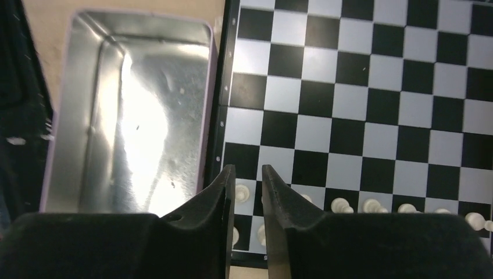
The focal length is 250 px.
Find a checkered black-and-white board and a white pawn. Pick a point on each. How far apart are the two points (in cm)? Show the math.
Checkered black-and-white board: pixel (356, 104), depth ~ 23.2 cm
White pawn: pixel (339, 206), depth ~ 22.3 cm
Difference across the image ~ 9.3 cm
Depth difference = 23.2 - 22.3 = 0.9 cm
Total distance = sqrt(difference across the image**2 + depth difference**2) = sqrt(9.3**2 + 0.9**2) = 9.3 cm
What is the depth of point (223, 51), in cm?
23.2
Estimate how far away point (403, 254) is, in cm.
3.0
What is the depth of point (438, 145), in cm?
23.3
